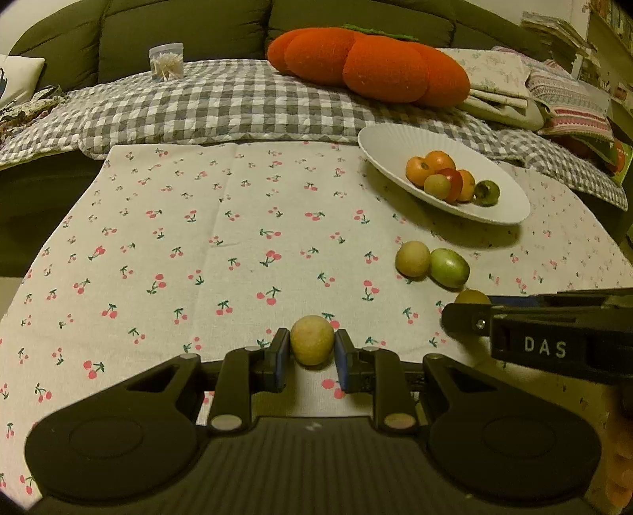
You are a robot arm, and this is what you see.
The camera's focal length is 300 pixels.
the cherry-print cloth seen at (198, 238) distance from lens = 8.9 in
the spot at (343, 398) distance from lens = 5.8 in
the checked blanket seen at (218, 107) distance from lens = 13.4 in
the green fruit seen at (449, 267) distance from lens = 7.9 in
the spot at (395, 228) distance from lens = 9.9 in
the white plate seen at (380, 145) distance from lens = 12.4 in
